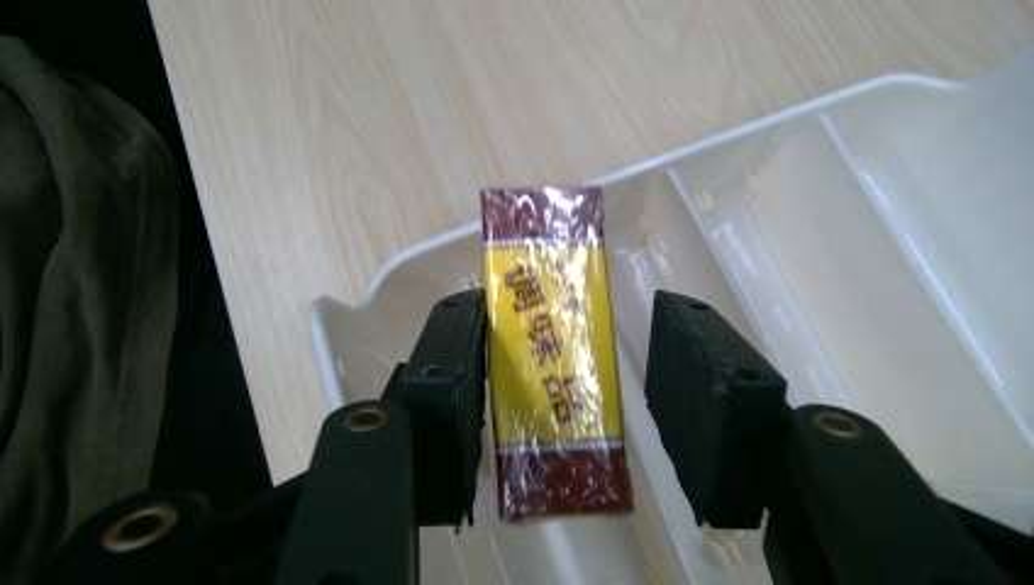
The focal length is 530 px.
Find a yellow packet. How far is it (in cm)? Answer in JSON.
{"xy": [554, 354], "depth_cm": 9.7}
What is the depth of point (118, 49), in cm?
37.3
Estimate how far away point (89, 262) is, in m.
0.29
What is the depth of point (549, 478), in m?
0.09
